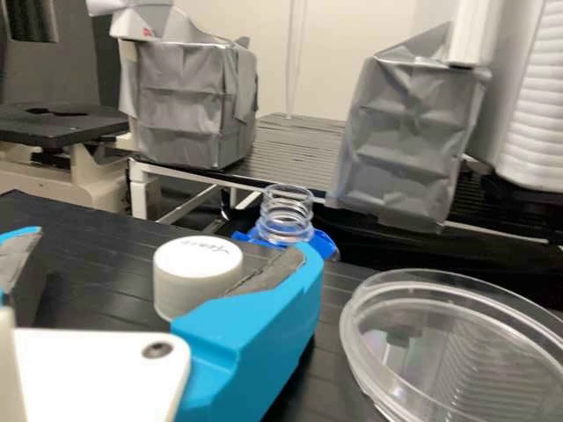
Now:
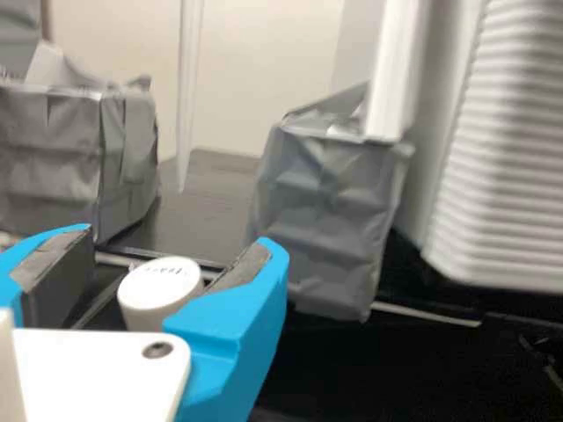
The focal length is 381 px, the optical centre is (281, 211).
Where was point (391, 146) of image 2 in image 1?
[472, 69]
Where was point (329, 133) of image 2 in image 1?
[416, 61]
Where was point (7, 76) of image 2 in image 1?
[152, 35]
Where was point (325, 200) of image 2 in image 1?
[410, 123]
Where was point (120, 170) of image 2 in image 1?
[233, 111]
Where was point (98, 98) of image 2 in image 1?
[222, 47]
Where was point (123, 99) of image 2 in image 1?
[236, 52]
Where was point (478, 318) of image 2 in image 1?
[546, 236]
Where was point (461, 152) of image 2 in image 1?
[535, 74]
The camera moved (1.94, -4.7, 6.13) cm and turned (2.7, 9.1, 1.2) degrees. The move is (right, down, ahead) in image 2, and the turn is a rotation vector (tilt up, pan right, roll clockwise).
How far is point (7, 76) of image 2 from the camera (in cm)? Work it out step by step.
Match in image 1: (152, 35)
Lens distortion: small
Without the rotation = (152, 35) rotated by (-2.7, -9.1, -1.2) degrees = (80, 48)
Shift in x = 80 - 7 = 73 px
Pixels from centre = 80 - 281 = -201 px
Depth = (focal length * move right - pixels from centre * move ahead) / shift = (381 * 1.94 - (-201) * 6.13) / 73 = (739.14 - (-1232.13)) / 73 = 1971.27 / 73 = 27.0 cm
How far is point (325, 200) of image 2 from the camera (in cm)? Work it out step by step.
Match in image 1: (410, 123)
Lens distortion: small
Without the rotation = (410, 123) rotated by (-2.7, -9.1, -1.2) degrees = (343, 143)
Shift in y = 143 - 200 = -57 px
Pixels from centre = 143 - 211 = -68 px
Depth = (focal length * move down - pixels from centre * move ahead) / shift = (381 * (-4.7) - (-68) * 6.13) / (-57) = (-1790.7 - (-416.84)) / (-57) = -1373.86 / (-57) = 24.1 cm
